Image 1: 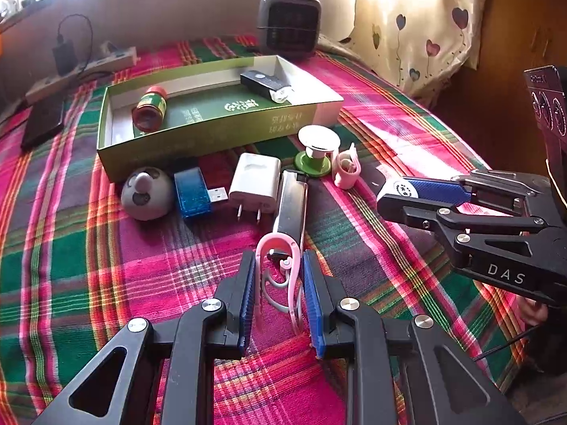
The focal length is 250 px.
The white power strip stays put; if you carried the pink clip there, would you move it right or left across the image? left
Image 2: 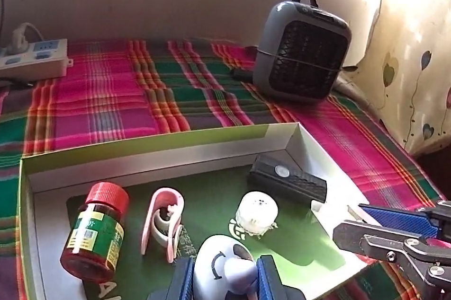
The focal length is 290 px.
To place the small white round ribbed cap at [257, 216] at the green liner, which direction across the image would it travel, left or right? left
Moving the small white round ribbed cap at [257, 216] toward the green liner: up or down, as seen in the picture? up
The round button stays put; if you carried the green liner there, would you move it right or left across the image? right
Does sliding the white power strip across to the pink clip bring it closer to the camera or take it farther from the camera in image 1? closer
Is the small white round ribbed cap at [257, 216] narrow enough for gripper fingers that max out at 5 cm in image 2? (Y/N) Y
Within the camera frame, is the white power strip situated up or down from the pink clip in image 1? up
